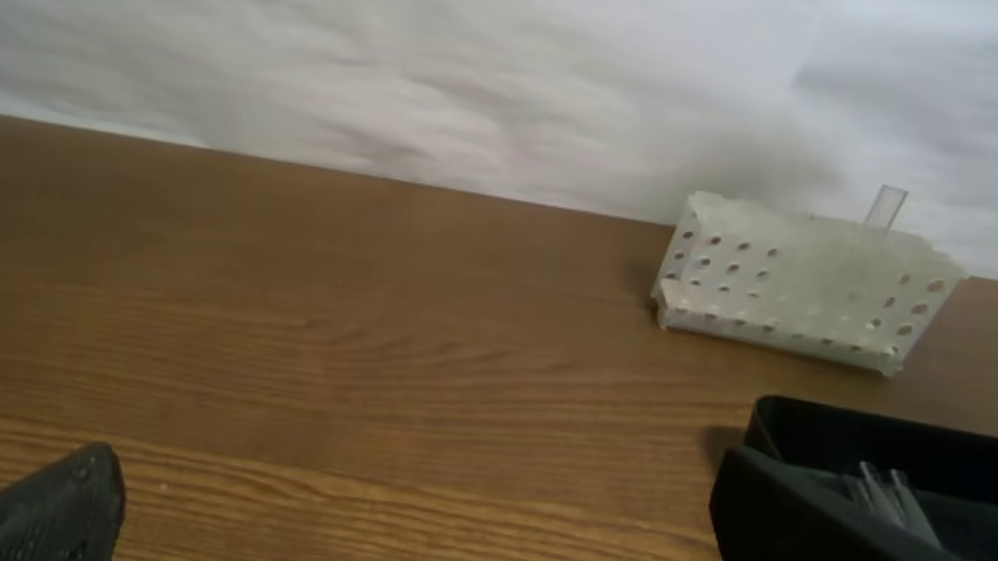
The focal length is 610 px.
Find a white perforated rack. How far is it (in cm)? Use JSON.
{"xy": [806, 285], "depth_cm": 45.0}
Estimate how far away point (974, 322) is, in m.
0.546
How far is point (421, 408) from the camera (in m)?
0.356
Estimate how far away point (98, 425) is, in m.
0.313
